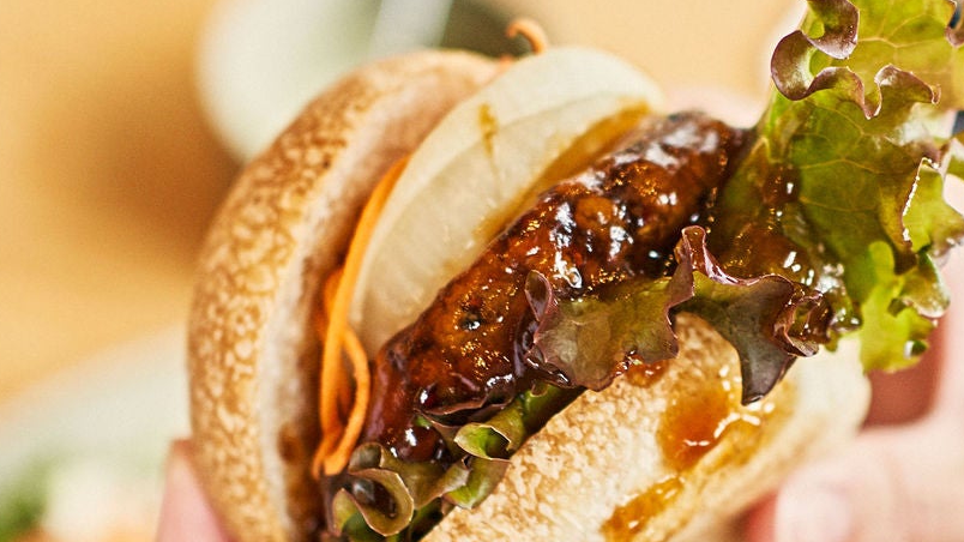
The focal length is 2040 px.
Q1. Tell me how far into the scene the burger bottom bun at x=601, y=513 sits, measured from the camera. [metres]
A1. 0.286 metres

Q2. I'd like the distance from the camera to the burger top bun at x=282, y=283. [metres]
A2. 0.292 metres

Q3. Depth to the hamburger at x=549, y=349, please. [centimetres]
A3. 27.0 centimetres

